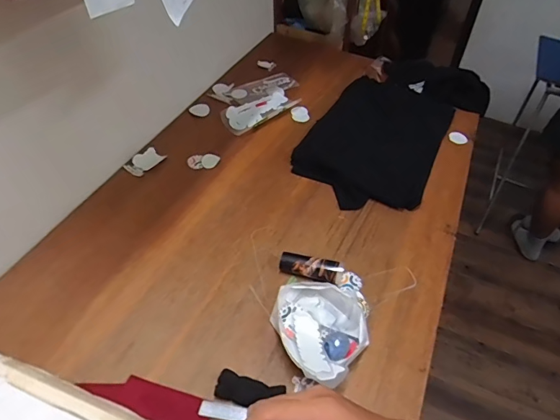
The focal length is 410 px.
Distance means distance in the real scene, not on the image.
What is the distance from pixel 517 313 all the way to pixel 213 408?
1.538 metres

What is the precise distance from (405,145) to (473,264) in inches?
39.06

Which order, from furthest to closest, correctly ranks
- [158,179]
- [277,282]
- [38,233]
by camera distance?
[158,179] > [38,233] > [277,282]

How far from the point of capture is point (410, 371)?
2.589 feet

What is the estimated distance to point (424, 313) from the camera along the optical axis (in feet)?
2.845

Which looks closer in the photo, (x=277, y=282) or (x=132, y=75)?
(x=277, y=282)

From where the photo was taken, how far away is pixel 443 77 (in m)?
1.402

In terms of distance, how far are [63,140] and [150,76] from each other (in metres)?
0.312

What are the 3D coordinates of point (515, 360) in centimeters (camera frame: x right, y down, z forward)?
(97.4, 62.3, 157.9)

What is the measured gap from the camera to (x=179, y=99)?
129.9 centimetres

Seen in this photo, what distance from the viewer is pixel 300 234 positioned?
1.009 m

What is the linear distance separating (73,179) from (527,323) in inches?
71.65

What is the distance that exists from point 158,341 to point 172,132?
0.660 meters

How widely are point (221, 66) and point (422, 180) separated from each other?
0.791 m

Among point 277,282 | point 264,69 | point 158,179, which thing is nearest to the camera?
point 277,282

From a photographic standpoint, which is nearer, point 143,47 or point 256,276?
point 256,276

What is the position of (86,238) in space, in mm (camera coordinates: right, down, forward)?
(-453, 68, 1009)

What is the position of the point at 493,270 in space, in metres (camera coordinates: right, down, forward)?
(1.042, 0.295, 1.880)

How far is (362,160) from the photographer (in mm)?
1146

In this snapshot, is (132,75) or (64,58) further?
(132,75)

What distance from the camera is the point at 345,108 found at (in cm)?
127.9

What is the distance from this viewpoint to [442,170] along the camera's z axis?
1.177 metres

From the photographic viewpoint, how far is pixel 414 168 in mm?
1150
